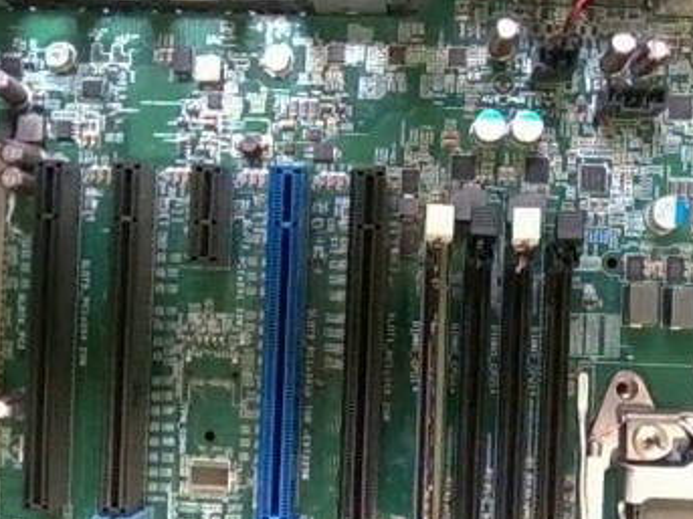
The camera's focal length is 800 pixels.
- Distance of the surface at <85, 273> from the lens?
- roughly 21.3 cm
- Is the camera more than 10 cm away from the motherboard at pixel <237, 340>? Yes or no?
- yes
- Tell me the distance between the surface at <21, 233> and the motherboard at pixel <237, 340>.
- roughly 6.5 cm
